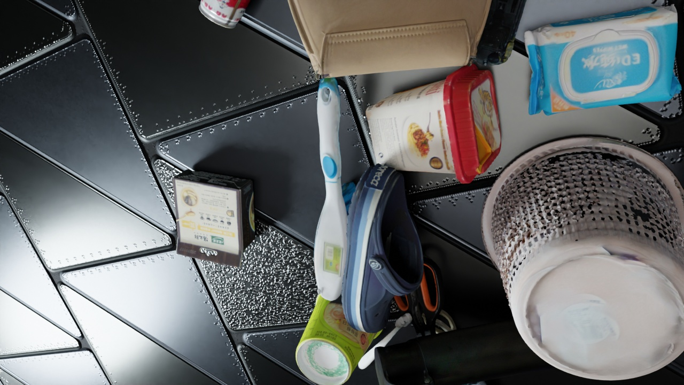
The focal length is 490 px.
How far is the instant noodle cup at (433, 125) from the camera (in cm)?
55.8
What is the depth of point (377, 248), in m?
0.556
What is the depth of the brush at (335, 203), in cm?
62.5
